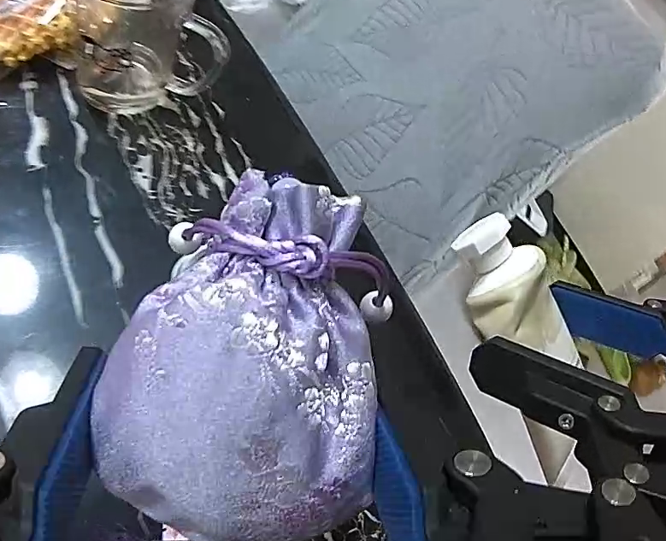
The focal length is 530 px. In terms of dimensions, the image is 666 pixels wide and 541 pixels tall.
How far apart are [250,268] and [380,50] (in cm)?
57.3

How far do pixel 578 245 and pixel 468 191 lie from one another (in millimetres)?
1252

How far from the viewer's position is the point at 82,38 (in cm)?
29.5

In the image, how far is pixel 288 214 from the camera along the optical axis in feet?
0.34

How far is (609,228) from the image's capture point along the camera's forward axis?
1516 mm

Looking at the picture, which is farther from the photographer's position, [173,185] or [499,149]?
[499,149]

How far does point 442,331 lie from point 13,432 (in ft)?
4.17

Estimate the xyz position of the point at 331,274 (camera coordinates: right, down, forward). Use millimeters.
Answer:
(0, 1, 107)

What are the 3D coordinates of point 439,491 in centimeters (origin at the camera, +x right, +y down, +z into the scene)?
(1.9, 3.6, 8.0)

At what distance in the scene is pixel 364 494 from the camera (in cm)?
9.8

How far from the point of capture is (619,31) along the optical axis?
433 mm

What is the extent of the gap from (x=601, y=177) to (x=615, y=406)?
1.58 m

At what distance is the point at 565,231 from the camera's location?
1.62 m

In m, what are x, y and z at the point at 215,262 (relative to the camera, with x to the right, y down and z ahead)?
(-0.022, -0.001, 0.097)

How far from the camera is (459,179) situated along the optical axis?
558mm

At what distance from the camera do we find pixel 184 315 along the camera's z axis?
9.0cm

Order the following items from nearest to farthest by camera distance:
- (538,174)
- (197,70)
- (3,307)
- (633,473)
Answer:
(633,473) → (3,307) → (197,70) → (538,174)

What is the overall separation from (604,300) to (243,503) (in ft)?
0.52

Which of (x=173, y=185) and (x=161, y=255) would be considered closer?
(x=161, y=255)

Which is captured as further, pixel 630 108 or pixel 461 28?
pixel 461 28

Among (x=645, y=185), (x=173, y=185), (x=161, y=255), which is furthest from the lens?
(x=645, y=185)

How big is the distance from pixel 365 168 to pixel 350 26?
0.615 ft

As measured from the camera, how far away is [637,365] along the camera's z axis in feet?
4.89
